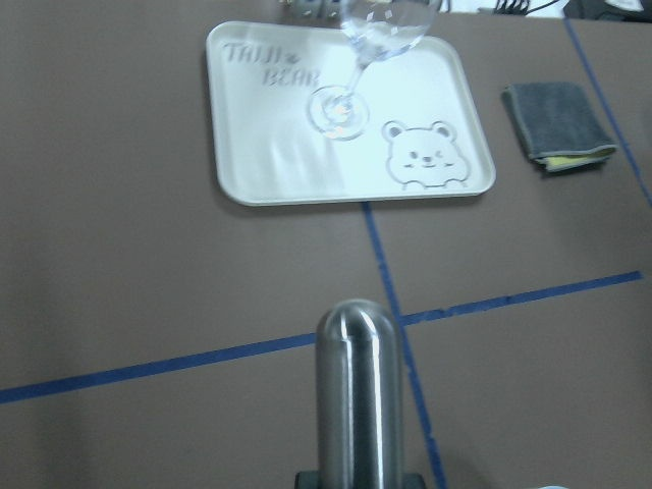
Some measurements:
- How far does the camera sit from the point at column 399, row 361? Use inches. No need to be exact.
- Approx. 4 inches.
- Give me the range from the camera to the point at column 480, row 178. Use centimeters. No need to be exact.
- Approx. 55 centimeters.
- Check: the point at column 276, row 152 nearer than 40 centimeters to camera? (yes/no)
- No.
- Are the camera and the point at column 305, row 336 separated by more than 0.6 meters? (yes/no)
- No.
